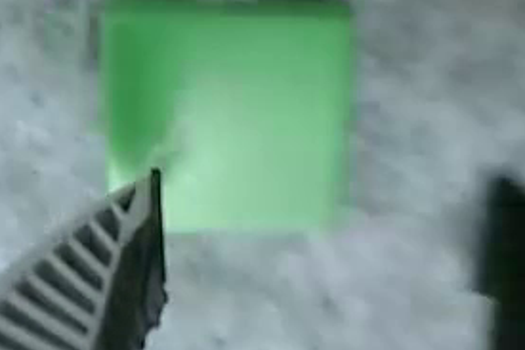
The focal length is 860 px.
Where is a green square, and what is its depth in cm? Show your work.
Location: (226, 94)
Edges: (104, 114), (350, 114)
Size in the image = 350 − 104 = 246 px
Physical size ≈ 3.6 cm
Depth = focal length × physical size / size in the image = 860 × 3.6 / 246 = 12.6 cm
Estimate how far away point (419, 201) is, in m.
0.141
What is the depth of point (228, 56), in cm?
12.1
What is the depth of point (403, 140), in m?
0.137
